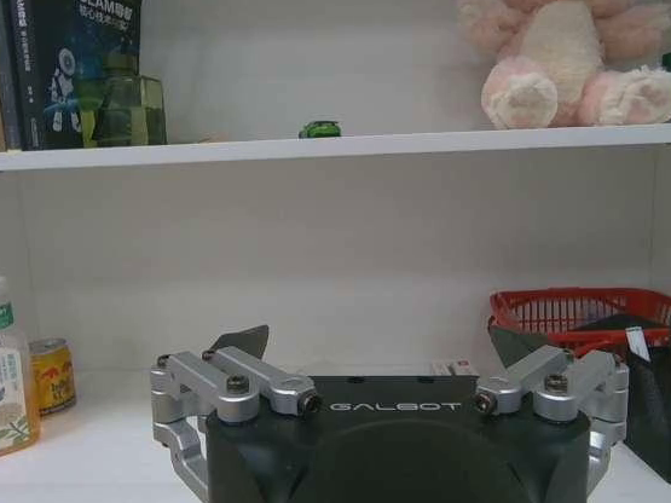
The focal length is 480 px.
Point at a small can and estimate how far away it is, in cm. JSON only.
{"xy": [52, 358], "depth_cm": 62.6}
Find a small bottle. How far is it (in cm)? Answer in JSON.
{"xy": [0, 382], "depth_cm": 53.9}
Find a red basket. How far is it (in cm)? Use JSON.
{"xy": [551, 312], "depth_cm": 71.6}
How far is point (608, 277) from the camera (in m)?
0.720
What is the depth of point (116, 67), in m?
0.581
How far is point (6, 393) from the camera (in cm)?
54.4
